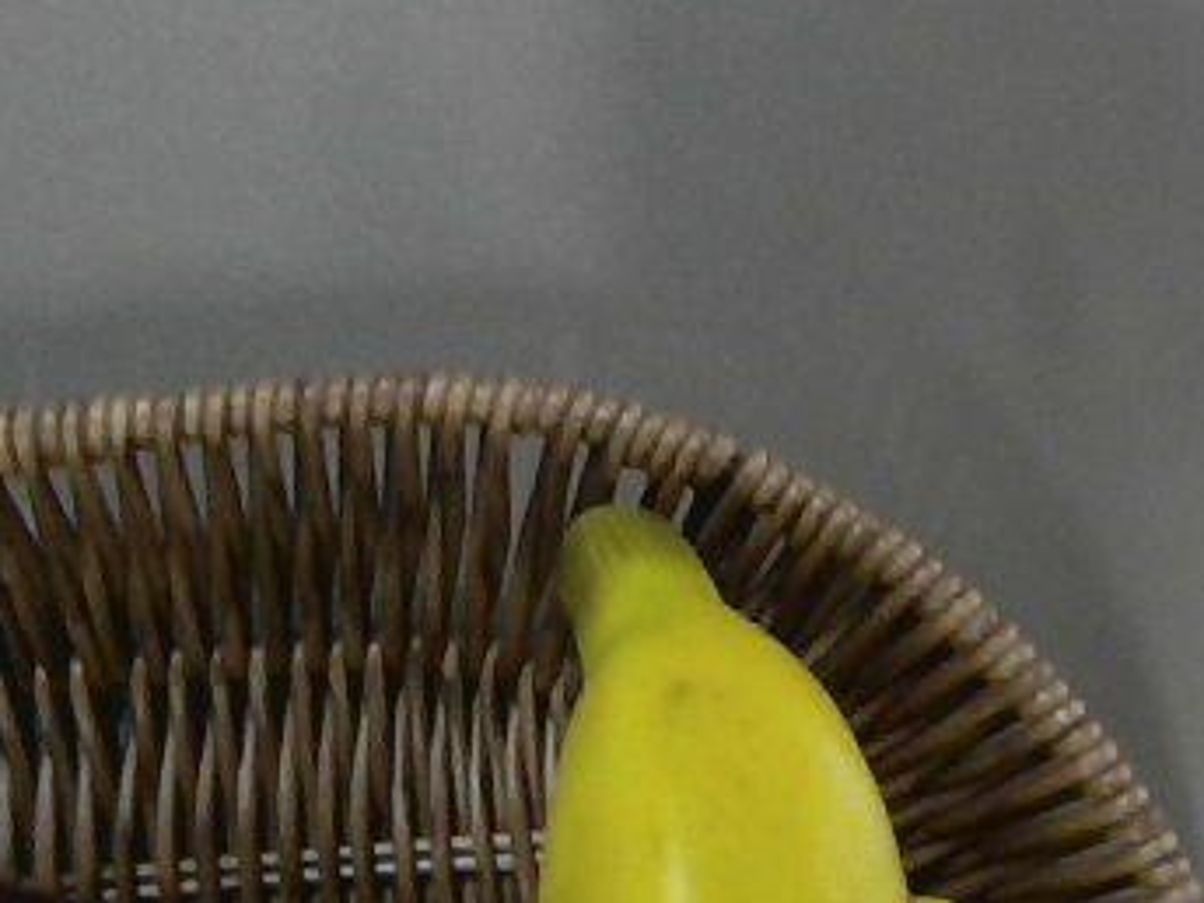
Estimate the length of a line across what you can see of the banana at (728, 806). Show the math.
Actual span ≈ 3.3 cm
Edges: (551, 806), (883, 806)
Apparent span = 883 - 551 = 332 px
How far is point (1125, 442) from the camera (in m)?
0.25
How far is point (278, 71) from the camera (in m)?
0.26
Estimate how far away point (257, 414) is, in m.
0.20
